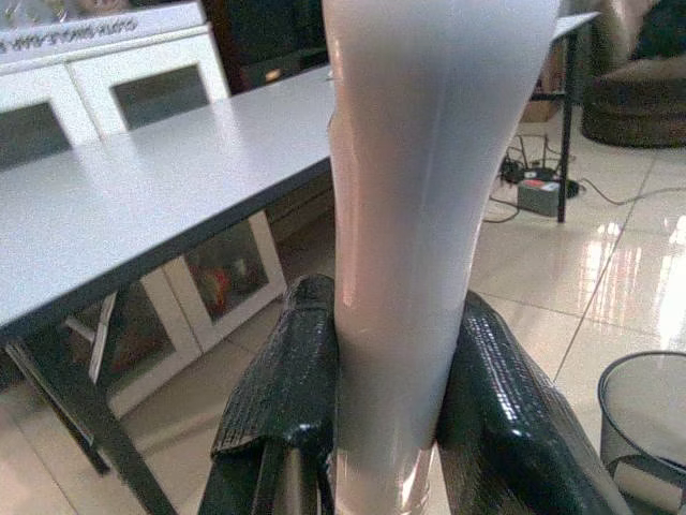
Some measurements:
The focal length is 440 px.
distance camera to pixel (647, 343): 941mm
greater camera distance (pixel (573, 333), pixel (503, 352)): Pixel (573, 333)
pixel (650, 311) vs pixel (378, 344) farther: Pixel (650, 311)
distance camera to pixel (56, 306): 306mm
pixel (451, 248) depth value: 60mm
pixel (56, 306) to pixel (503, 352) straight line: 333mm
